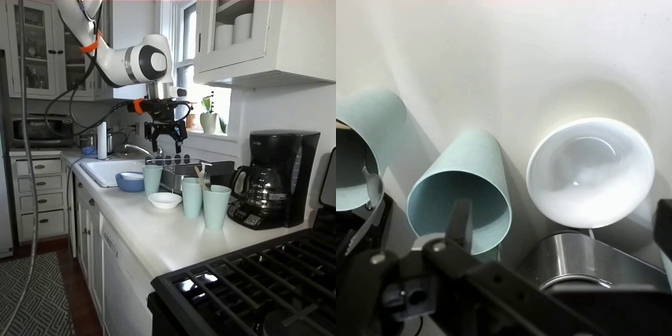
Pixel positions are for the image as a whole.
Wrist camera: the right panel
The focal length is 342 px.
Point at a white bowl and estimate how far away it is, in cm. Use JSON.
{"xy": [591, 175], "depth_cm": 40.0}
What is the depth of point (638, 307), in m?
0.089
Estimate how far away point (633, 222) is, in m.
0.433
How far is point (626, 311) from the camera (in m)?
0.088
